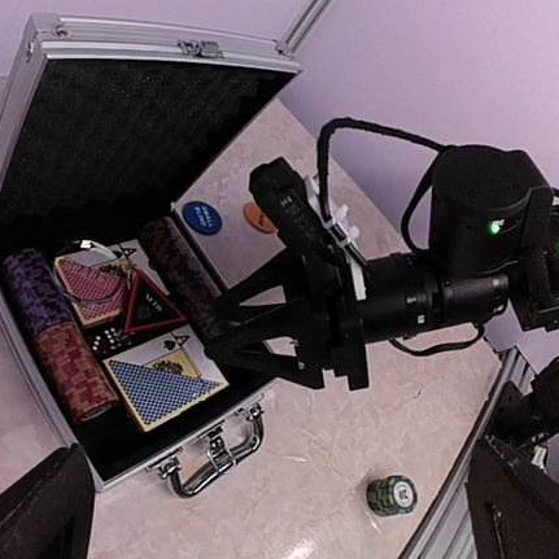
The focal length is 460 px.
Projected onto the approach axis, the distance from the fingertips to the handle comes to 6.7 in.
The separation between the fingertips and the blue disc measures 17.6 in.
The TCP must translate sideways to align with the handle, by 1.6 in to the left.
